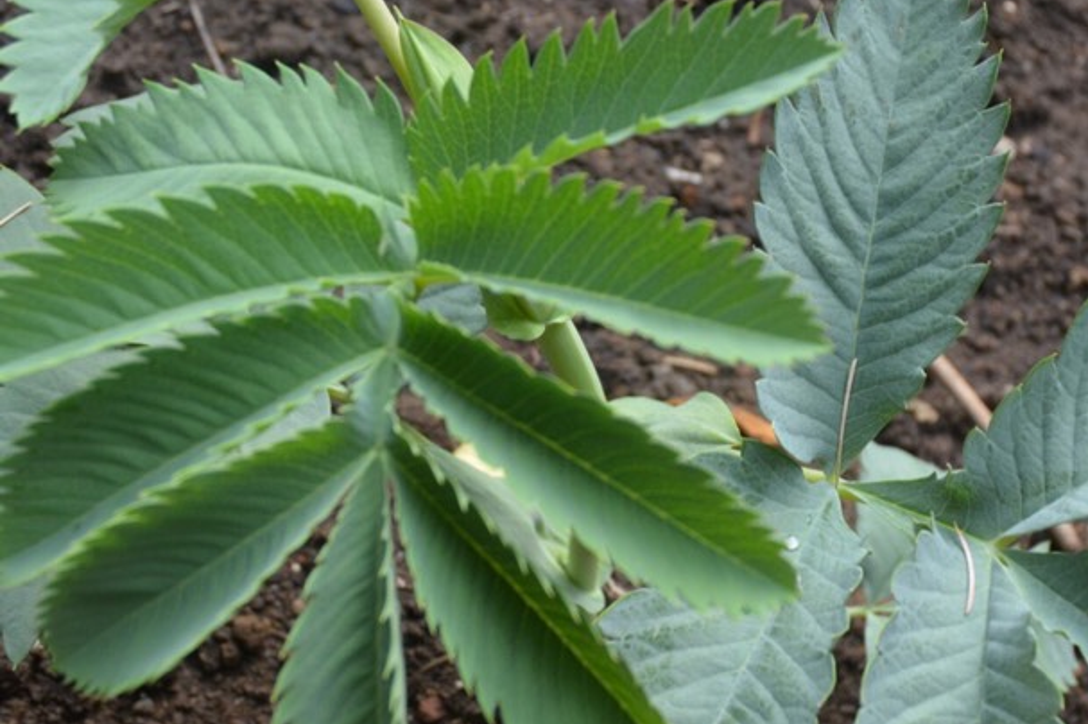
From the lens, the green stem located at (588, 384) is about 0.378 metres away.
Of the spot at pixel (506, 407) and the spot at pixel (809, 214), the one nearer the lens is the spot at pixel (506, 407).
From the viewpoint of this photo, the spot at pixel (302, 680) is 0.298 metres away.
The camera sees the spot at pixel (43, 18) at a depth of 0.336 metres.
